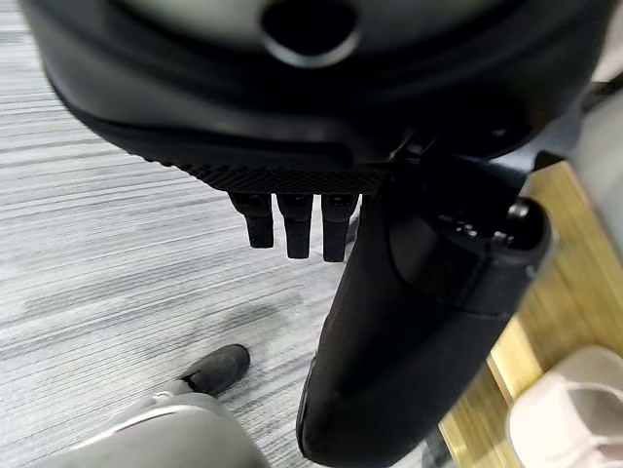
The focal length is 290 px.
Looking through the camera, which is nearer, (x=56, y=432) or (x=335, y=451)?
(x=335, y=451)

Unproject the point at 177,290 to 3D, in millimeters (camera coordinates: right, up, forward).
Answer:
(-268, -81, 531)

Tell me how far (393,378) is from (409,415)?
0.037 ft

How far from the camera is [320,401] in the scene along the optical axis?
7.7cm

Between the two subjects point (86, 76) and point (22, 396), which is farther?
point (22, 396)

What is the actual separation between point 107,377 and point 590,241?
2.466 ft

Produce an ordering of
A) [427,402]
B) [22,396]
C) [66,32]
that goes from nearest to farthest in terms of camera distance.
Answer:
[66,32] < [427,402] < [22,396]

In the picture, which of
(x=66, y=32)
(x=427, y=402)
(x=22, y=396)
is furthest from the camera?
(x=22, y=396)

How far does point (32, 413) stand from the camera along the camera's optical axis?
1.424 ft

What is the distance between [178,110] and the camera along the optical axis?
0.051 m

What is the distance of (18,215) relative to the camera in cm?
48.3

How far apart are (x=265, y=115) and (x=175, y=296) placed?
0.554 m

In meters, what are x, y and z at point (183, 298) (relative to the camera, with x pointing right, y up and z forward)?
(-0.257, -0.096, 0.530)

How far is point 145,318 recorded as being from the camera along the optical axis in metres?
0.507

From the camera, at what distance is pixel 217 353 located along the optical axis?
51.6 cm

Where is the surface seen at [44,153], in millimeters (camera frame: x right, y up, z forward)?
(-496, 161, 513)

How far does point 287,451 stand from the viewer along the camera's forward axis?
52.3 cm

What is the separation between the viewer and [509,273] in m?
0.048

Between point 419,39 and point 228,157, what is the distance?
0.040 metres

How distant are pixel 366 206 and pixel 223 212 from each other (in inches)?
22.21

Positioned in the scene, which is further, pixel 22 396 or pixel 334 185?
pixel 22 396

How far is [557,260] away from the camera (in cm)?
41.9

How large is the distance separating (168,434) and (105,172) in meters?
0.550
